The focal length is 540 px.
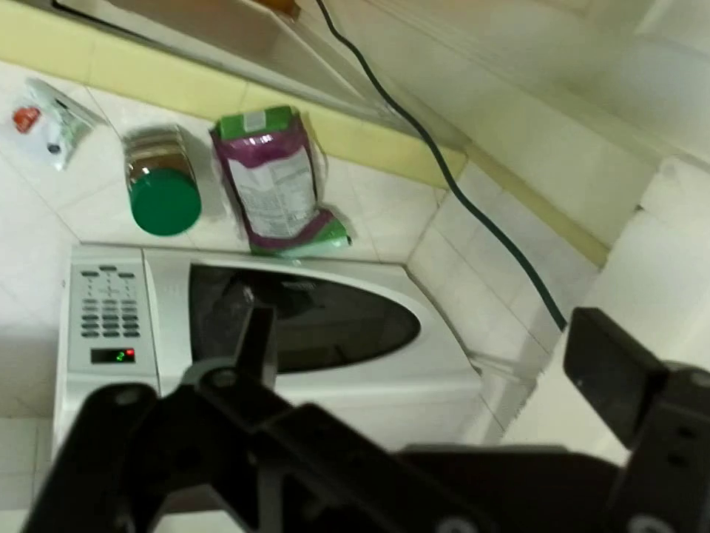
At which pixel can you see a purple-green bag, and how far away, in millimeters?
(271, 186), 608 millimeters

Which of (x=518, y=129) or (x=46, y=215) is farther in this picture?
(x=518, y=129)

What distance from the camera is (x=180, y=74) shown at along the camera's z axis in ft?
1.844

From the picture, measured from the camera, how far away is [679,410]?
0.332ft

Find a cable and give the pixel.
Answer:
[477,212]

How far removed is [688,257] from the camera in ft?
1.300

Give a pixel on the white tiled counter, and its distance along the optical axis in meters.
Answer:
[1, 222], 0.576 meters

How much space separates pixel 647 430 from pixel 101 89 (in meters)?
0.582

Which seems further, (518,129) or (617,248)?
(518,129)

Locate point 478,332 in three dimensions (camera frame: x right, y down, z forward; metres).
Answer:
(0.154, 0.083, 0.696)

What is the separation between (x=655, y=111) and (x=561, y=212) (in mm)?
198

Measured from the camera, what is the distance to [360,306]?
0.728m

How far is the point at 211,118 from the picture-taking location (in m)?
0.599

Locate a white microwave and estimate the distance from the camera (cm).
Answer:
(321, 391), 54.4 cm

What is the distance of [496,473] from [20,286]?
2.251ft

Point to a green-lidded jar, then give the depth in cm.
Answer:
[164,200], 50.6 cm

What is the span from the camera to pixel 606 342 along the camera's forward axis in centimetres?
14.3

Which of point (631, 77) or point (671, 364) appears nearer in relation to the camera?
point (671, 364)

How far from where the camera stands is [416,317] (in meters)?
0.716

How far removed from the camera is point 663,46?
0.697m

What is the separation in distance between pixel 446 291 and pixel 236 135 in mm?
356

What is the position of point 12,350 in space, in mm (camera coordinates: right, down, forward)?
(-446, 110, 677)
